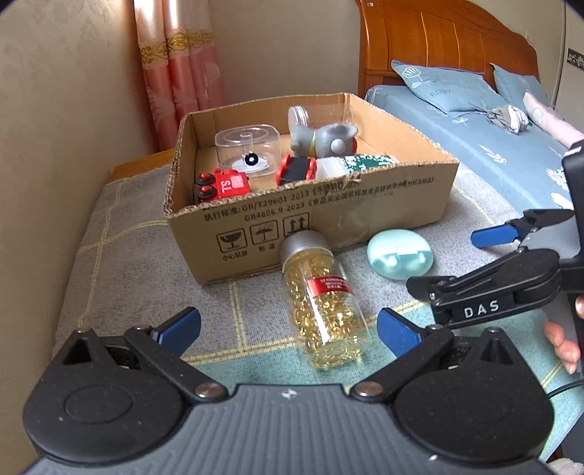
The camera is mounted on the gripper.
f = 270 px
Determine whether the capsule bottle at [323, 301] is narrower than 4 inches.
yes
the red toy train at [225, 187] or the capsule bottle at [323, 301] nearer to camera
the capsule bottle
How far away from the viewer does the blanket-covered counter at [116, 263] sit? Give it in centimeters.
23.6 centimeters
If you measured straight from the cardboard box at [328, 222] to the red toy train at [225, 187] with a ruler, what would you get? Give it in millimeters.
100 millimeters
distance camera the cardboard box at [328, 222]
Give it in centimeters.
20.9 centimeters
